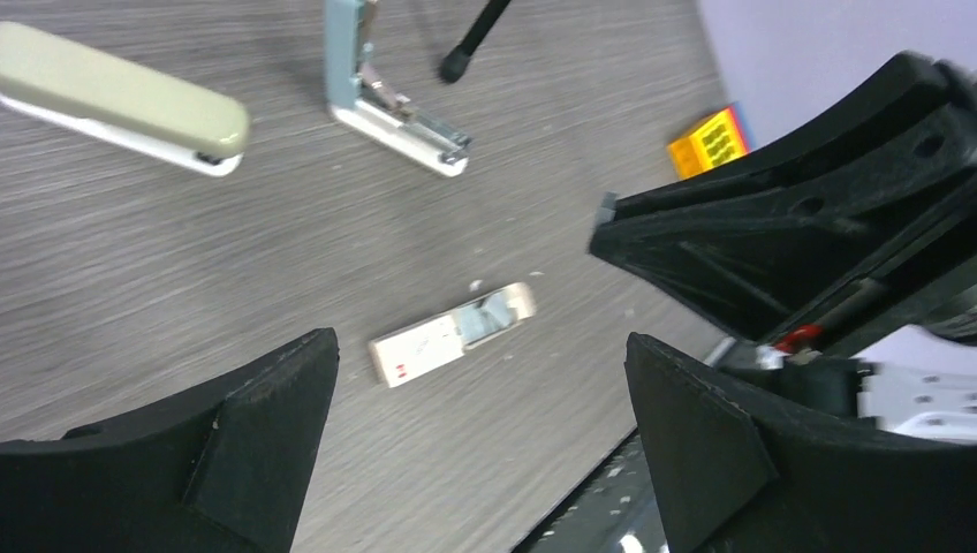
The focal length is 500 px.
left or right for the stapler at pixel (73, 86)
a: left
b: right
Answer: a
How far is the stapler at pixel (73, 86) from where the picture was taken?
a: 1035 mm
b: 473 mm
c: 216 mm
Answer: c
